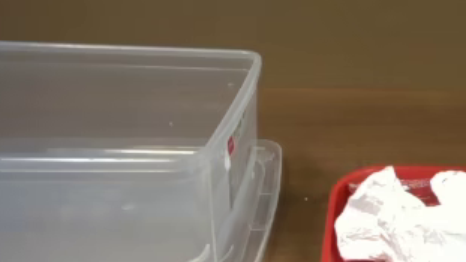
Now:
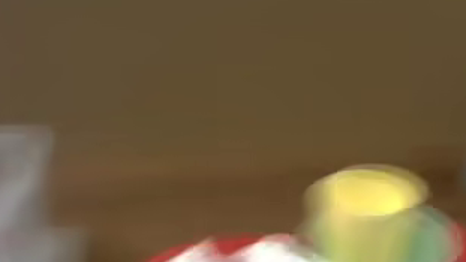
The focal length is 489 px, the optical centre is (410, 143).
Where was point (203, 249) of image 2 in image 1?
[391, 171]
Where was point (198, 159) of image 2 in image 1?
[380, 90]
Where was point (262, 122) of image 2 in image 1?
[442, 57]
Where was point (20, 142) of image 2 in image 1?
[243, 58]
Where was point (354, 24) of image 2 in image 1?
out of view
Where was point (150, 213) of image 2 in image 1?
[340, 135]
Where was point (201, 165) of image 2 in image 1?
[383, 96]
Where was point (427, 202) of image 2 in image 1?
out of view
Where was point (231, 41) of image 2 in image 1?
out of view
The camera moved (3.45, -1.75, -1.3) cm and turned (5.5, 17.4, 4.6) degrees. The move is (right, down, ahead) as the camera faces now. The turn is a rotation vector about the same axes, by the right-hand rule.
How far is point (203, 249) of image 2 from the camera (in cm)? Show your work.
Match in image 1: (391, 171)
Lens distortion: small
Corrected for the turn = (391, 171) rotated by (-5.5, -17.4, -4.6) degrees = (239, 230)
Disparity in x = 239 - 203 = 36 px
Pixels from centre = 239 - 410 = -171 px
Depth = (focal length * move right - pixels from centre * move ahead) / disparity = (489 * 3.45 - (-171) * (-1.3)) / 36 = (1687.05 - 222.3) / 36 = 1464.75 / 36 = 40.7 cm
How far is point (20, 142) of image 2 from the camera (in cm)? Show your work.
Match in image 1: (243, 58)
Lens distortion: too large to triangulate
Depth: about 35.8 cm
